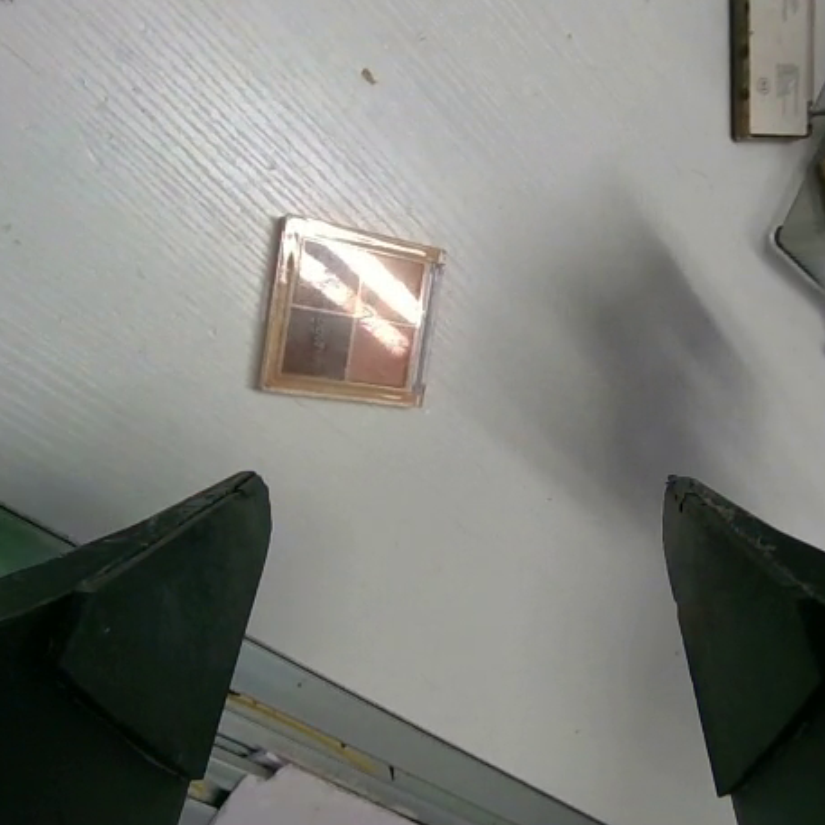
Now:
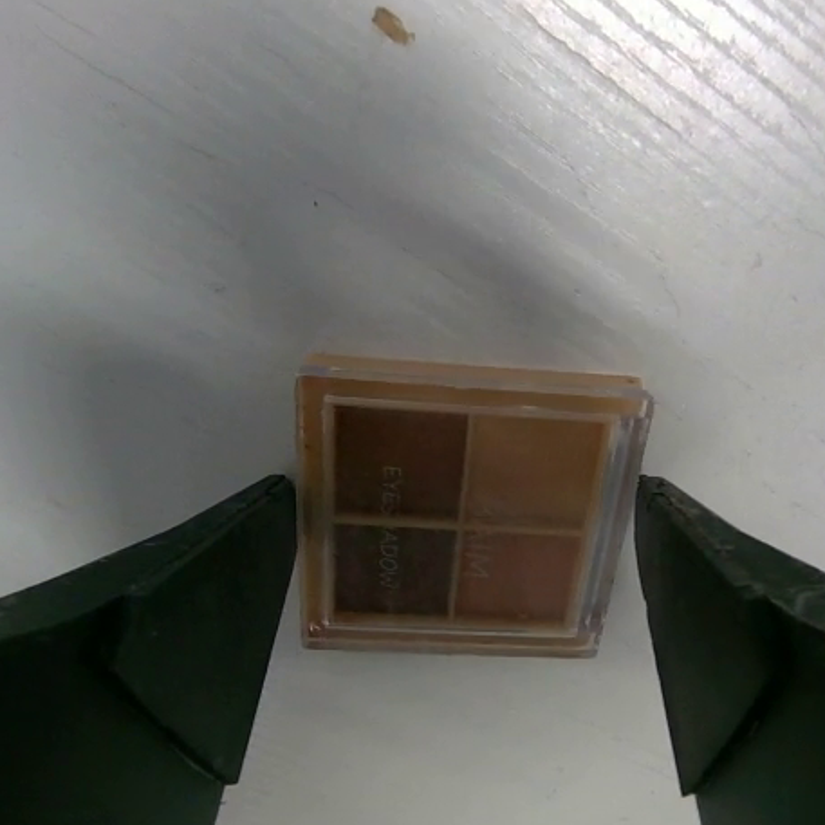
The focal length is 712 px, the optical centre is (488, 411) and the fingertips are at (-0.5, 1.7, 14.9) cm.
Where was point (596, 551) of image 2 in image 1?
[421, 341]
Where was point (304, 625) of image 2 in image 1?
[261, 374]
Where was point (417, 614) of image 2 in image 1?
[327, 377]
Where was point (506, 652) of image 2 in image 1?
[371, 403]
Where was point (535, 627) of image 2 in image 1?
[389, 388]
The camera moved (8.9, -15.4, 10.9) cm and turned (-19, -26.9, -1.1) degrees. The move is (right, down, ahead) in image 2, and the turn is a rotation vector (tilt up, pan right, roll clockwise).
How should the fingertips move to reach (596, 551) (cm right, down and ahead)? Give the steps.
In image 1: (421, 341)
Lens distortion: small
Without the rotation = (421, 341) rotated by (19, 26.9, 1.1) degrees = (788, 66)
Parallax in y = 66 - 551 = -485 px
Pixels from centre = 66 - 411 = -345 px
Depth = (focal length * move down - pixels from centre * move ahead) / parallax = (712 * (-15.4) - (-345) * 10.9) / (-485) = (-10964.8 - (-3760.5)) / (-485) = -7204.3 / (-485) = 14.9 cm
Right of the camera = (x - centre x) * depth / focal length = (596 - 488) * 14.9 / 712 = 2.3 cm
Down from the camera = (y - centre y) * depth / focal length = (551 - 411) * 14.9 / 712 = 2.9 cm
Offset = (right, down, depth) - fingertips = (2.3, 2.9, 14.9) - (-0.5, 1.7, 14.9) = (2.8, 1.2, 0.0) cm
Would closing now pinch that exact spot? maybe
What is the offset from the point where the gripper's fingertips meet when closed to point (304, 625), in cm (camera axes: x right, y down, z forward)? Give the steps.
In image 1: (261, 374)
Lens distortion: small
Without the rotation = (261, 374) rotated by (19, 26.9, 1.1) degrees = (606, 124)
Parallax in y = 124 - 625 = -501 px
Pixels from centre = 124 - 411 = -287 px
Depth = (focal length * move down - pixels from centre * move ahead) / parallax = (712 * (-15.4) - (-287) * 10.9) / (-501) = (-10964.8 - (-3128.3)) / (-501) = -7836.5 / (-501) = 15.6 cm
Right of the camera = (x - centre x) * depth / focal length = (304 - 488) * 15.6 / 712 = -4.0 cm
Down from the camera = (y - centre y) * depth / focal length = (625 - 411) * 15.6 / 712 = 4.7 cm
Offset = (right, down, depth) - fingertips = (-4.0, 4.7, 15.6) - (-0.5, 1.7, 14.9) = (-3.5, 3.0, 0.7) cm
Would closing now pinch that exact spot? no
